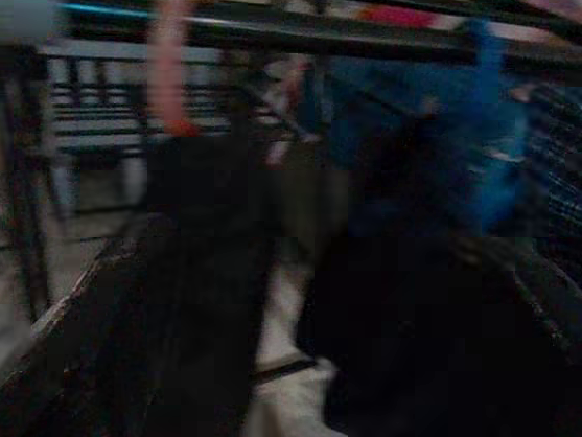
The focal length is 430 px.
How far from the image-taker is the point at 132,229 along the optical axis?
0.08 metres

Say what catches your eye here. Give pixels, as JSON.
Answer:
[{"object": "pink hook", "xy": [168, 59]}]

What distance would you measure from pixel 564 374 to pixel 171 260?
71 mm

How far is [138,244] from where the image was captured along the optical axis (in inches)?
3.06

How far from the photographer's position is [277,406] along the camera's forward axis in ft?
2.82

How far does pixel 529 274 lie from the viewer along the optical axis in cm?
7.4

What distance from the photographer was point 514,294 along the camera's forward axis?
0.07 metres

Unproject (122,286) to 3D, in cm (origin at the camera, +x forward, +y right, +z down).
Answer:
(6.7, -2.7, 1.1)

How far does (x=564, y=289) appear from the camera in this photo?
7.0 cm

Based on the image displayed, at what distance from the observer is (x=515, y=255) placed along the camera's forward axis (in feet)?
0.26

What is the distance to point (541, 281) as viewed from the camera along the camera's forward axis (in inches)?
2.83

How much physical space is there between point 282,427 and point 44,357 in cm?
87.1

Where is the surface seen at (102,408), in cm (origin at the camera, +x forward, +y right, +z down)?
(6.0, -2.7, 2.7)
